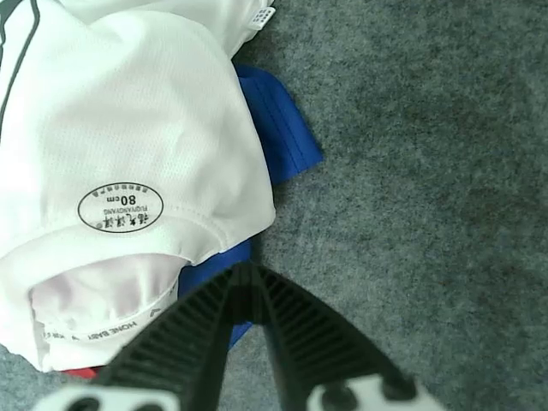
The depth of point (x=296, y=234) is 9.5 inches.
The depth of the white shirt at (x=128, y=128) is 6.0 inches.
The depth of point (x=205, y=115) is 6.6 inches.
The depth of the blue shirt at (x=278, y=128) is 8.7 inches.
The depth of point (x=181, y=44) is 6.3 inches.
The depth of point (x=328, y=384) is 3.2 inches.
